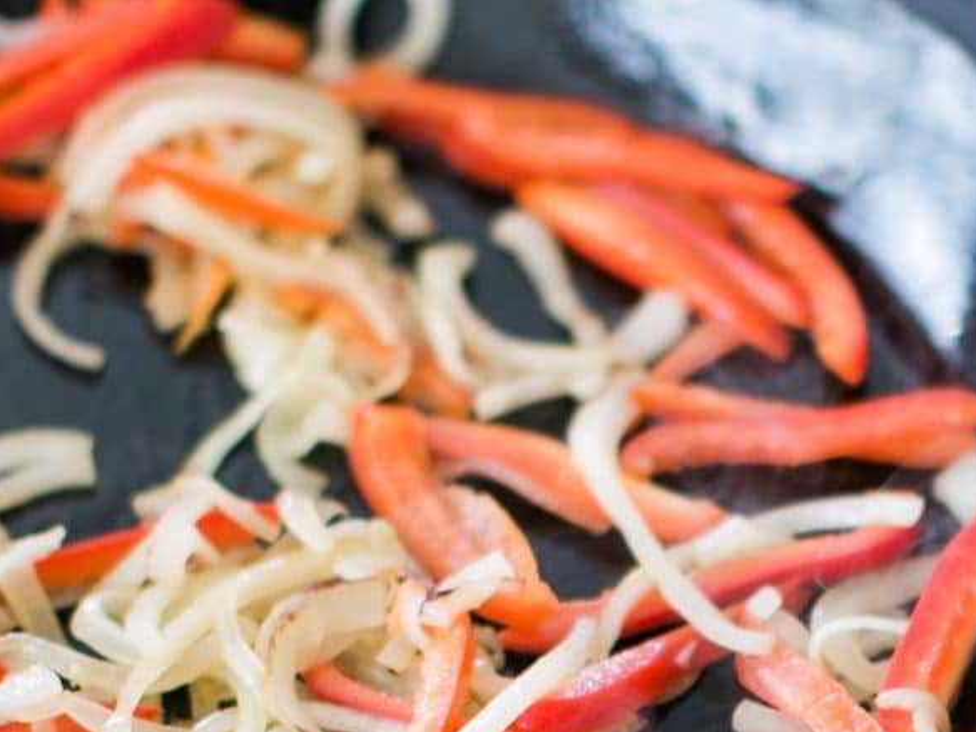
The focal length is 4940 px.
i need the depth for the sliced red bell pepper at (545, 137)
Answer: 90.4 cm or so.
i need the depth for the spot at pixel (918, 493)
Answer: 85.5 cm or so.
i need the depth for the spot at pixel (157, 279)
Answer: 88.5 cm or so.
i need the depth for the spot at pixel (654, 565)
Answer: 82.8 cm or so.
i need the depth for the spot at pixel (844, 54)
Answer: 89.9 cm or so.
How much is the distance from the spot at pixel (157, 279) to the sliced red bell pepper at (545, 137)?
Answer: About 7.6 cm apart.
